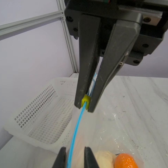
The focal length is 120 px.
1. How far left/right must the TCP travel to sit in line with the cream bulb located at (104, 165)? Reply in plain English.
The side offset from the fingertips to the cream bulb located at (104, 165) works out to 0.064 m to the right.
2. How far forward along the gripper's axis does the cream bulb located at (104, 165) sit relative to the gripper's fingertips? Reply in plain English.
Depth-wise, along the approach, the cream bulb located at (104, 165) lies in front of the fingers by 0.093 m.
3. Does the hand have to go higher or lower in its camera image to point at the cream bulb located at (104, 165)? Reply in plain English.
Per the wrist feed, pointing the jaws at the cream bulb located at (104, 165) needs a move down.
